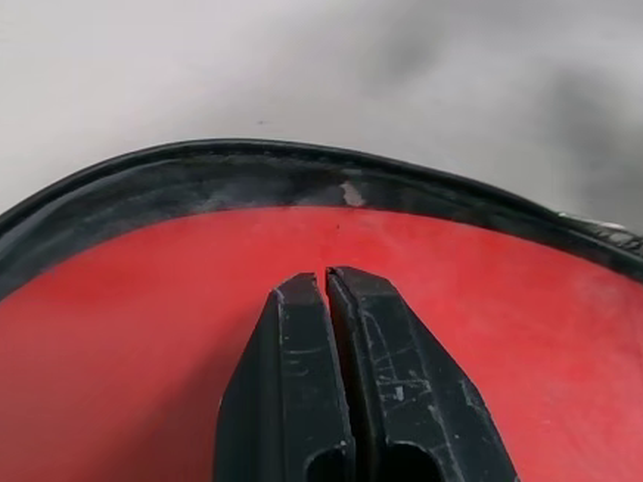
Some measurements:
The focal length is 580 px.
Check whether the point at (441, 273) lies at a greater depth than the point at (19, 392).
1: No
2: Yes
2
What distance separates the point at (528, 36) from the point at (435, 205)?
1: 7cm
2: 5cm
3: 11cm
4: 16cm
4
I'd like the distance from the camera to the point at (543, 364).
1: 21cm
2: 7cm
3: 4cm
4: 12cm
4
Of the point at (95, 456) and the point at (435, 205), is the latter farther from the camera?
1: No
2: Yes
2
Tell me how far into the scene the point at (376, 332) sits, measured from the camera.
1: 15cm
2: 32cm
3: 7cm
3
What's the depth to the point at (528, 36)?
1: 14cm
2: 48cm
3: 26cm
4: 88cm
3
